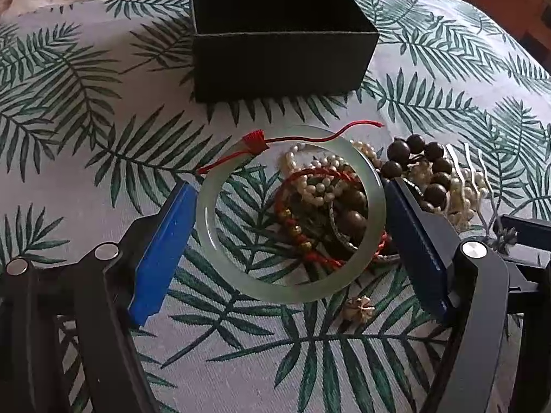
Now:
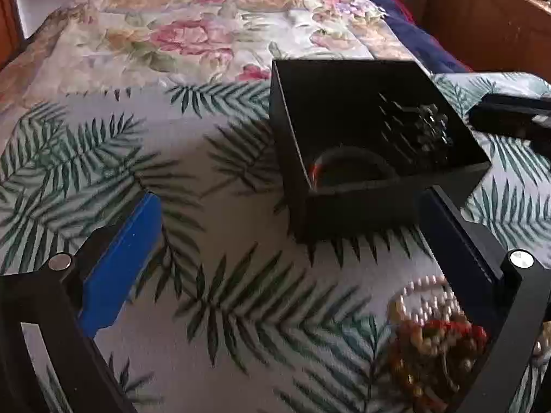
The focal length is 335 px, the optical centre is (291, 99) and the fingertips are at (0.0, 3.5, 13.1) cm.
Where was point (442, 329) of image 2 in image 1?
[328, 178]
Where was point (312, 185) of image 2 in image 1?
[198, 32]
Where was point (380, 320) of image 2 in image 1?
[270, 172]
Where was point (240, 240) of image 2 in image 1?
[149, 104]
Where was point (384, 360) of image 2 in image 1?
[272, 209]
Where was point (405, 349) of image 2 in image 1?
[291, 198]
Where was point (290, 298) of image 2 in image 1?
[186, 148]
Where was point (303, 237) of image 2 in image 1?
[202, 97]
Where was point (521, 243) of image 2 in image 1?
[428, 124]
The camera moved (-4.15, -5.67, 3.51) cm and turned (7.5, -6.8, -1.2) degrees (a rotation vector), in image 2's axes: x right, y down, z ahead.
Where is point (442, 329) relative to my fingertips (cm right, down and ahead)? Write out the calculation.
Match in image 1: (328, 178)
Lens distortion: too large to triangulate
Depth ≈ 13.3 cm
Right of the camera ≈ 8.1 cm
Down from the camera ≈ 12.3 cm
Offset = (right, down, depth) − fingertips = (8.1, 12.3, 13.3) − (0.0, 3.5, 13.1) = (8.1, 8.8, 0.2) cm
Would the fingertips close on that exact spot? no
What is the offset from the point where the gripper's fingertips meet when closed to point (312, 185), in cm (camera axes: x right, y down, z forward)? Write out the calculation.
Match in image 1: (198, 32)
Lens distortion: small
With the camera's turn undone = (198, 32) rotated by (-7.5, 6.8, 1.2) degrees = (242, 76)
Disparity in y = 76 − 185 = -109 px
Pixels from centre = 76 − 99 = -23 px
Depth = (focal length × move down − pixels from centre × move ahead) ÷ disparity = (335 × (-5.67) − (-23) × 3.51) ÷ (-109) = (-1899.45 − (-80.73)) ÷ (-109) = -1818.72 ÷ (-109) = 16.7 cm
Right of the camera = (x − centre x) × depth ÷ focal length = (312 − 291) × 16.7 ÷ 335 = 1.0 cm
Down from the camera = (y − centre y) × depth ÷ focal length = (185 − 99) × 16.7 ÷ 335 = 4.3 cm
Offset = (right, down, depth) − fingertips = (1.0, 4.3, 16.7) − (0.0, 3.5, 13.1) = (1.0, 0.8, 3.6) cm
Would the fingertips close on that exact spot? no
